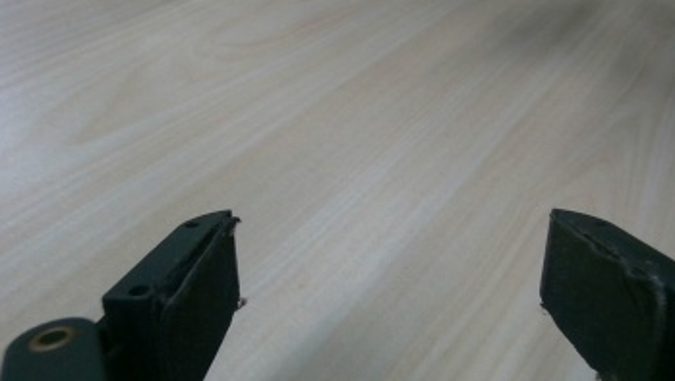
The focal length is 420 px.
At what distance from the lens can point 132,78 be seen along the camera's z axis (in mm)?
208

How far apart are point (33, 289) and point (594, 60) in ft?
1.010

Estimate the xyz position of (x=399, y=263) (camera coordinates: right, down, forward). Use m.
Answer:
(0.024, 0.028, 0.158)

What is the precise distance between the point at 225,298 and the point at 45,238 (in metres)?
0.103

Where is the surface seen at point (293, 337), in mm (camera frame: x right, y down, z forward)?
(-14, 48, 137)

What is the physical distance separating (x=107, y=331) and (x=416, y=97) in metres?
0.185

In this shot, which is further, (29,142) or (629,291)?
(29,142)

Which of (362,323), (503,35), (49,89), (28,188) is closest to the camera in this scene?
(362,323)

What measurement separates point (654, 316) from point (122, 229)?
0.159 m

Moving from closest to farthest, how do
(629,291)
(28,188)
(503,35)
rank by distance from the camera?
(629,291) → (28,188) → (503,35)

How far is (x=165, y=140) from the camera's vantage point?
18.6 centimetres

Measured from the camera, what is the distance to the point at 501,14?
28.1cm

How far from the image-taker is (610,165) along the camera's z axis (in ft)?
0.662

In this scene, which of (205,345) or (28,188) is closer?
(205,345)

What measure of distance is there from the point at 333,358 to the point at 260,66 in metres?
0.153

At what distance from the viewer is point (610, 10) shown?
0.983 feet

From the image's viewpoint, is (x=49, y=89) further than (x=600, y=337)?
Yes

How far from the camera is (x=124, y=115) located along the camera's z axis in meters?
0.192

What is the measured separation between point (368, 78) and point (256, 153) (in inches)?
3.10

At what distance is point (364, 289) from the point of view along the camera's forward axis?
0.492ft

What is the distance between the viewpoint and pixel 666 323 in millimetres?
59

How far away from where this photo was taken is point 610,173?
198 millimetres

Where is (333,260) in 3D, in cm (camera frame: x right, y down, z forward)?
(-0.1, 2.6, 15.6)
